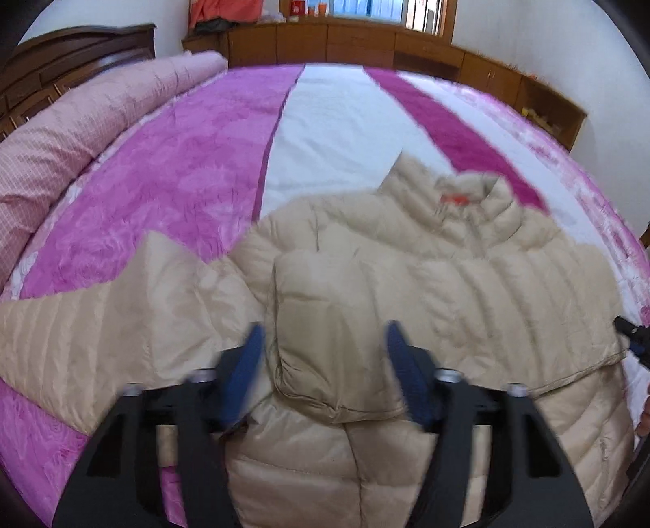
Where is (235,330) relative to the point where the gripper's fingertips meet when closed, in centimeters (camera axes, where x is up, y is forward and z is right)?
(-0.7, 1.9, -5.6)

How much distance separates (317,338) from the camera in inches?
5.08

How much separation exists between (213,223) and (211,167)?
0.415 feet

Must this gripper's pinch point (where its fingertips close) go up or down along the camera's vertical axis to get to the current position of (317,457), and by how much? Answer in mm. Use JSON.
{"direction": "down", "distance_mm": 73}

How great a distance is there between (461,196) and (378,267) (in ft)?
0.602

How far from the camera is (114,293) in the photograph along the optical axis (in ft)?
0.534

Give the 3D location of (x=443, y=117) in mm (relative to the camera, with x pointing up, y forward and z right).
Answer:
(384, 510, 311)

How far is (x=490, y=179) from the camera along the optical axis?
0.263 metres

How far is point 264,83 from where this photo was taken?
0.690 metres

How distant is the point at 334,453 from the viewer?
0.113 m

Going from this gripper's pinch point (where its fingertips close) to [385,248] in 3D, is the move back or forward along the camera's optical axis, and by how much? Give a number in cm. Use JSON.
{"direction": "forward", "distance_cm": 8.4}

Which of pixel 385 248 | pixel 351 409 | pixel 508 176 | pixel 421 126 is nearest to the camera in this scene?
pixel 351 409

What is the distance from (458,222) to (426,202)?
4.2 cm

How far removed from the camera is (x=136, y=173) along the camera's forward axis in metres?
0.323

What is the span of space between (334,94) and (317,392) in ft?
2.237

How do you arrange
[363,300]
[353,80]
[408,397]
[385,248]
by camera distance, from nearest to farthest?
[408,397] < [363,300] < [385,248] < [353,80]

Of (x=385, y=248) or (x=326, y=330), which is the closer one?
(x=326, y=330)

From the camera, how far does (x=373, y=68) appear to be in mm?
1478

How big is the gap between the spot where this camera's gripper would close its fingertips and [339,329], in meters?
0.009

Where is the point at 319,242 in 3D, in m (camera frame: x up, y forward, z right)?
(0.020, 0.206, -0.003)

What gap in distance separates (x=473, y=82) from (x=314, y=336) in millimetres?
2354

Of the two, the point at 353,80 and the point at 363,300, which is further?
the point at 353,80

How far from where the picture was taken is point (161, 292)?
13.9 cm

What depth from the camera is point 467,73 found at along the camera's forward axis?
135.2 cm

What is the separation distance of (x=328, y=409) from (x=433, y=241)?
0.180m

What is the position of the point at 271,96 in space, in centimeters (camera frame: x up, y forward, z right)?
(45.5, 55.0, -13.8)

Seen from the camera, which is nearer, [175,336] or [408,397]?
[408,397]
